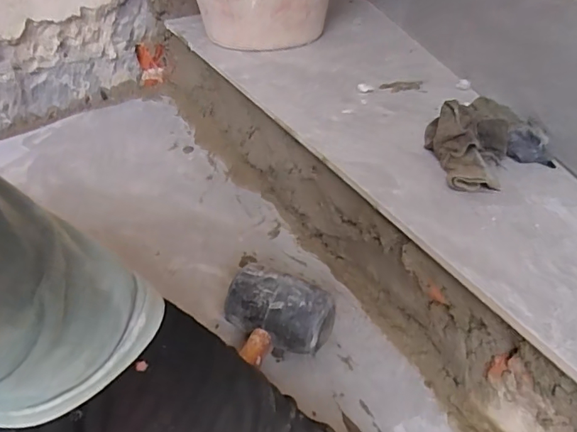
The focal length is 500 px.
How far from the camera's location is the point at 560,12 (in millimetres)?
502

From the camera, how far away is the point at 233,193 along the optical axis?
28.79 inches

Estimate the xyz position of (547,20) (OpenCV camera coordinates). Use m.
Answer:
(0.276, -0.208, 0.527)

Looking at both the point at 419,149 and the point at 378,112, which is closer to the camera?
the point at 419,149

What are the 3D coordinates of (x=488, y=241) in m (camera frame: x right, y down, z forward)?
(0.166, 0.021, 0.411)

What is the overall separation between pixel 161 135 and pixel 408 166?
0.522 metres

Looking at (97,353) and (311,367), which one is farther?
(311,367)

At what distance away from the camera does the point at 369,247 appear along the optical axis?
52.4 centimetres

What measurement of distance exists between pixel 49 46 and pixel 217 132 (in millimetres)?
332

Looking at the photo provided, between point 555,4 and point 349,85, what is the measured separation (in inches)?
10.02

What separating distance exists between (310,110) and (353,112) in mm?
54

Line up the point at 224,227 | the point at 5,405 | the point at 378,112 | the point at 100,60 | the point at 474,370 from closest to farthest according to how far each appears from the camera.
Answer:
the point at 5,405 → the point at 474,370 → the point at 378,112 → the point at 224,227 → the point at 100,60

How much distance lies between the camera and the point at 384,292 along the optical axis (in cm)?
54.0

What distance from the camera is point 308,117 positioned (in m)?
0.586

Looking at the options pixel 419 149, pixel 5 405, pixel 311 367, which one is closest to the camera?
pixel 5 405

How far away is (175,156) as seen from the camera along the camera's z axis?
824mm

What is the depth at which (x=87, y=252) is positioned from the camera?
26.6cm

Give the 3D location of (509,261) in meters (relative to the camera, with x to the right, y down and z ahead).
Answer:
(0.173, 0.036, 0.390)

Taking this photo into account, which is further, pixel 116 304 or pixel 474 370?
pixel 474 370

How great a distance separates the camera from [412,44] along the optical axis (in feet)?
2.670

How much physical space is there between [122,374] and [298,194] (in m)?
0.400

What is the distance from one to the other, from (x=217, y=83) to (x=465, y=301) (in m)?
0.535

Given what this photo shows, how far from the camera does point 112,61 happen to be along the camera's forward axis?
0.962 metres
